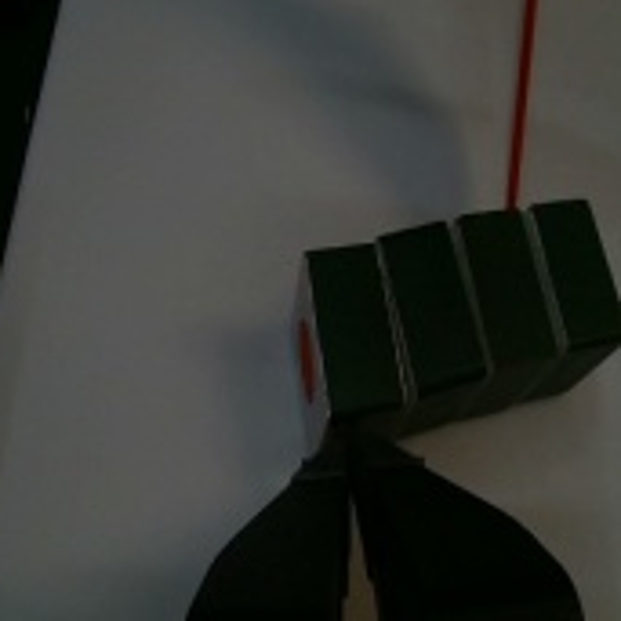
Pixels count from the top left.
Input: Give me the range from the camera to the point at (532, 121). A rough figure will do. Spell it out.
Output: Two hundred thirty millimetres.
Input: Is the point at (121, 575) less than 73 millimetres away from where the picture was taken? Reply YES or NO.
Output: NO.
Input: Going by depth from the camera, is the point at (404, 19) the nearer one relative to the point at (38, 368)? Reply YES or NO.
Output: NO.
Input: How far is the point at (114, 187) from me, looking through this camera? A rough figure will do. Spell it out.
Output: Two hundred millimetres.
